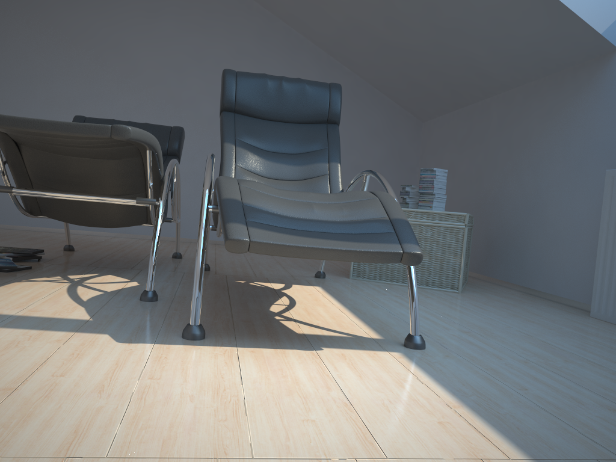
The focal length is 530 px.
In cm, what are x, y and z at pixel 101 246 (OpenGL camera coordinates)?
(-167, -13, -431)

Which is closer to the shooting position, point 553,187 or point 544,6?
point 544,6

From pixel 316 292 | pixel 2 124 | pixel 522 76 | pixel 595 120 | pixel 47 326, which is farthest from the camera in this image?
pixel 522 76

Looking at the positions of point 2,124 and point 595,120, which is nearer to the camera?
point 2,124

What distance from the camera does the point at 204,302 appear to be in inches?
92.7

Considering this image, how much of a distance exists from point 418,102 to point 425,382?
14.3 feet

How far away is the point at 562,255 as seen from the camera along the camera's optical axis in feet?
11.0

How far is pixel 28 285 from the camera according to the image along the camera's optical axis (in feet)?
7.84

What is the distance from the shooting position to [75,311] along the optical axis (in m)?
1.97

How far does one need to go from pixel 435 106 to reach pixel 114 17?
3276 mm

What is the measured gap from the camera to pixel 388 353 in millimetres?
1753

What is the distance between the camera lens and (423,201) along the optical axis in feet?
12.0

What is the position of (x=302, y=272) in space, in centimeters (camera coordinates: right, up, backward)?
(-4, -29, -379)

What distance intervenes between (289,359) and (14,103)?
15.7ft

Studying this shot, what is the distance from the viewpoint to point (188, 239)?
5496 mm

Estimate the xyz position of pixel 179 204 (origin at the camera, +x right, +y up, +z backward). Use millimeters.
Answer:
(-878, 179, -3648)

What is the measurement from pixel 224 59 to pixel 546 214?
138 inches

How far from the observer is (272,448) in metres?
0.99

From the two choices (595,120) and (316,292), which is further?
(595,120)

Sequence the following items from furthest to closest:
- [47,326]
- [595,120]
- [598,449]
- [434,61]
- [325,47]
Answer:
1. [325,47]
2. [434,61]
3. [595,120]
4. [47,326]
5. [598,449]

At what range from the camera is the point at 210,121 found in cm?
547

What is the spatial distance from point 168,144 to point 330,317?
1.97 meters

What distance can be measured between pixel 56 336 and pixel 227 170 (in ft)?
4.66
